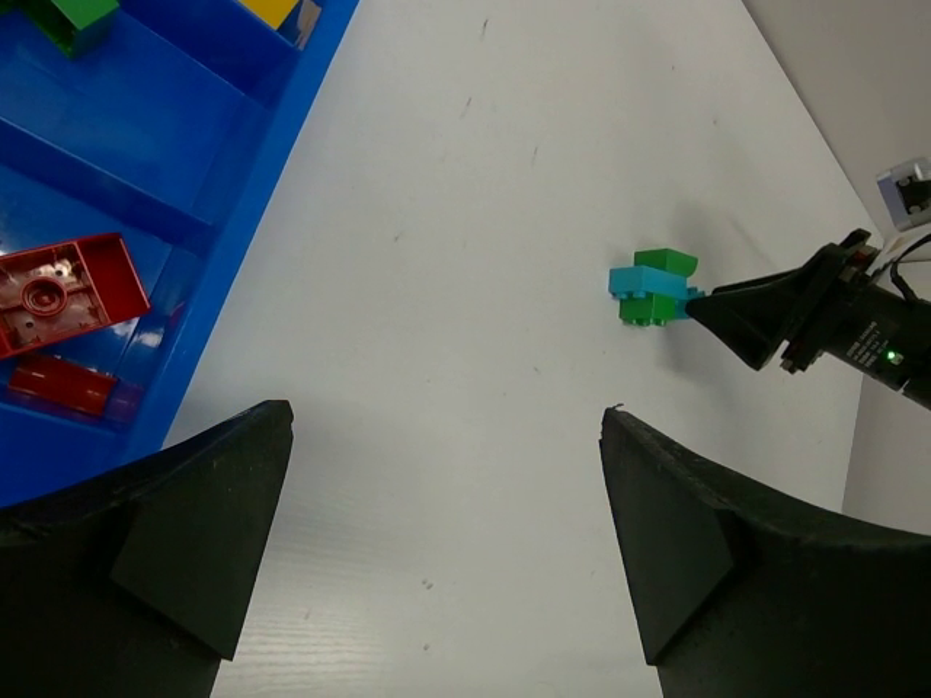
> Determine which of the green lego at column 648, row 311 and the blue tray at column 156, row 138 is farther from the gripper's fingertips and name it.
The green lego.
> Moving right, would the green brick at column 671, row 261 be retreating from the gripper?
Yes.
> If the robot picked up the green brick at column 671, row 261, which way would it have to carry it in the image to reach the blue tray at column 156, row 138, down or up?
Up.
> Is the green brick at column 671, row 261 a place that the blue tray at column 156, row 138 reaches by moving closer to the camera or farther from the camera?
Farther.
